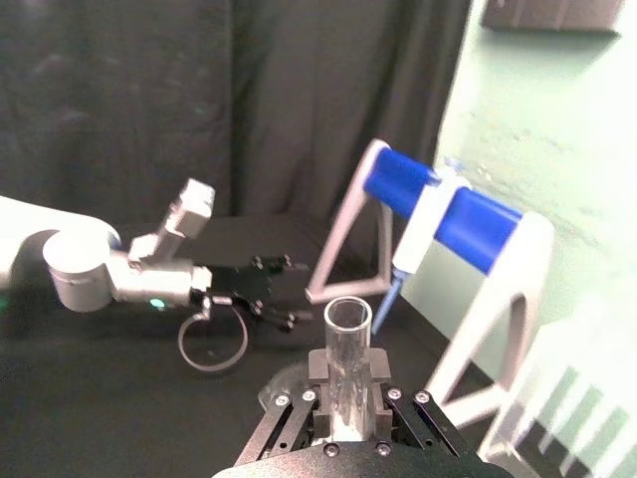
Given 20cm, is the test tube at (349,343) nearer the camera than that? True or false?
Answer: true
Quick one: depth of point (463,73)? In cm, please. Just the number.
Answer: 89.0
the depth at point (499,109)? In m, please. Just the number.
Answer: 0.820
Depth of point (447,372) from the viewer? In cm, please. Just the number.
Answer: 42.2
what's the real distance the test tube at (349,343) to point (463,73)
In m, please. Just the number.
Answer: 0.923
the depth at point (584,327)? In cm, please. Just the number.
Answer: 34.6
